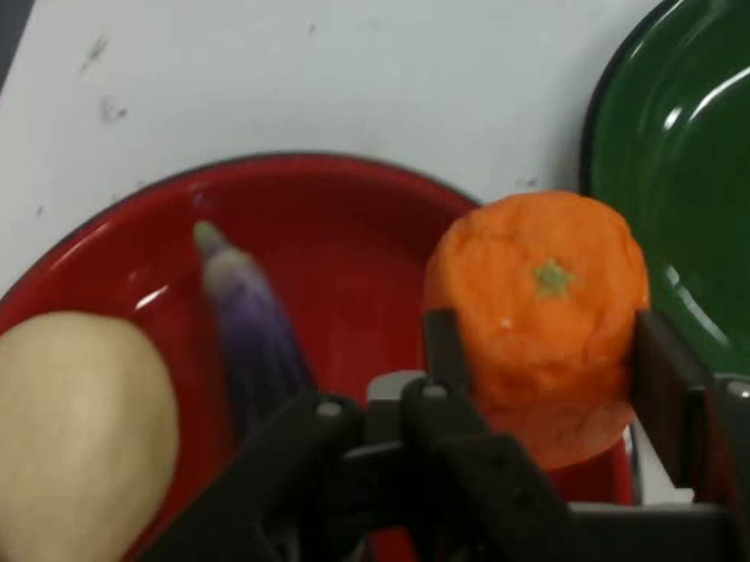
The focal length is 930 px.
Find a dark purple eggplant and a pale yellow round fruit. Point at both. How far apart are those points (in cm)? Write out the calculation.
Dark purple eggplant: pixel (257, 341), depth ≈ 32.3 cm
Pale yellow round fruit: pixel (63, 432), depth ≈ 29.1 cm
Offset in the image plane ≈ 6.0 cm
Depth offset = 32.3 − 29.1 = 3.2 cm
Straight-line distance = √(offset in the image plane² + depth offset²) = √(6.0² + 3.2²) = 6.8 cm
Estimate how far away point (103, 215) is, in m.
0.354
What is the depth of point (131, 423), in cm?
30.3
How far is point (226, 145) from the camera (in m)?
0.406
